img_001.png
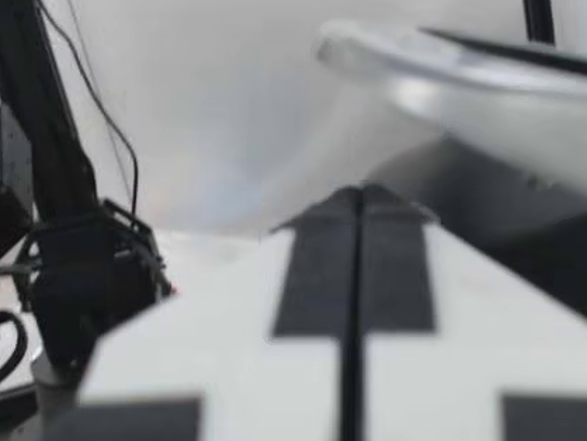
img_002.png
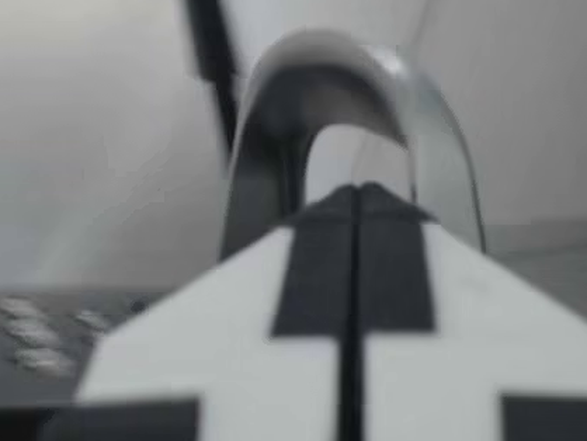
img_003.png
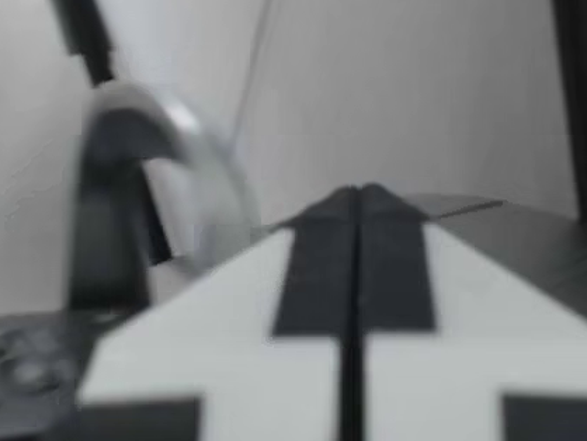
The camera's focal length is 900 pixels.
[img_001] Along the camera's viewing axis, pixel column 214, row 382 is 7.0 cm out.
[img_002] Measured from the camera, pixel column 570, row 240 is 29.7 cm away.
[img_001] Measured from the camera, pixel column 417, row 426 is 6.4 cm away.
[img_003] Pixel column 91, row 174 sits 25.9 cm from the camera.
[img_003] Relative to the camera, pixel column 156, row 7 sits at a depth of 62.5 cm.
